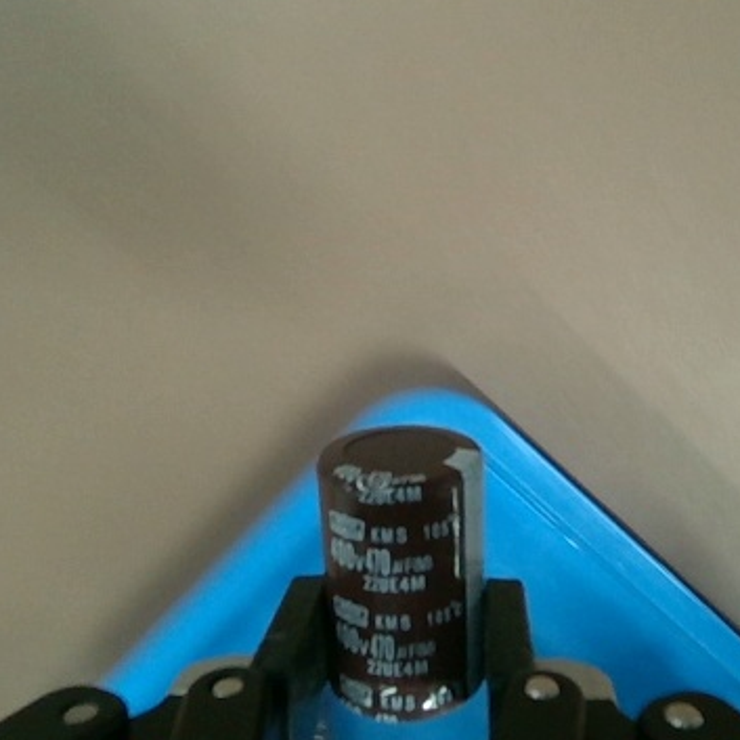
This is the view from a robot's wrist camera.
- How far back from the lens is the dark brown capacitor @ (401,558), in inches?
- about 5.5 inches
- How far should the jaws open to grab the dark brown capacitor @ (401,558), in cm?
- about 2.8 centimetres
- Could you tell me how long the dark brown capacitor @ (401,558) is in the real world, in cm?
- about 5.3 centimetres
